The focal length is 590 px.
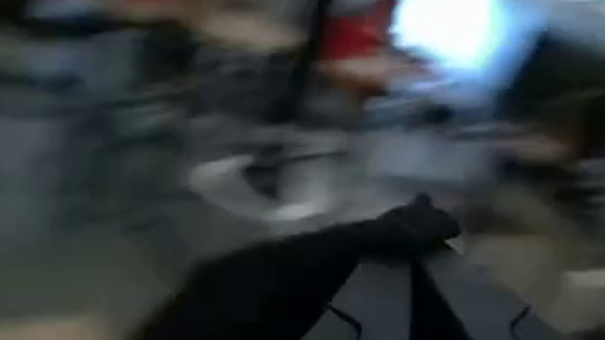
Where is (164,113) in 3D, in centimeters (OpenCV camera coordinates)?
(-62.4, -25.8, 274.9)

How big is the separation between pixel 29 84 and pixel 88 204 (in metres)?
0.62

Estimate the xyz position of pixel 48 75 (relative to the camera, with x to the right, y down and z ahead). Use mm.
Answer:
(-1158, -434, 2784)

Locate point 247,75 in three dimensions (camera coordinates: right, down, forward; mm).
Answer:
(-236, -420, 2638)

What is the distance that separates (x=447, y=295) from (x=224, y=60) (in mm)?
2629

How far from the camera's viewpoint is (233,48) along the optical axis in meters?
2.60

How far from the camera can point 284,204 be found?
1.90m

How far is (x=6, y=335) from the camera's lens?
82.9 centimetres

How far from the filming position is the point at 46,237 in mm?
2405

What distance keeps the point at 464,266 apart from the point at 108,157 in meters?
2.87

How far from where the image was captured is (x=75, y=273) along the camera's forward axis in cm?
226.1

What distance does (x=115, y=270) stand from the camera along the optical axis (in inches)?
93.31

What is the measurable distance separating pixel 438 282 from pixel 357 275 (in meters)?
0.01

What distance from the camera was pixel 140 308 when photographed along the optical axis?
2222 millimetres

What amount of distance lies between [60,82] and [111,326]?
1257 mm

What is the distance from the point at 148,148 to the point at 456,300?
281.2 cm

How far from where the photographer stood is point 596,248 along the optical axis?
105.42 inches

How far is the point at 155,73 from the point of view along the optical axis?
2.73 m
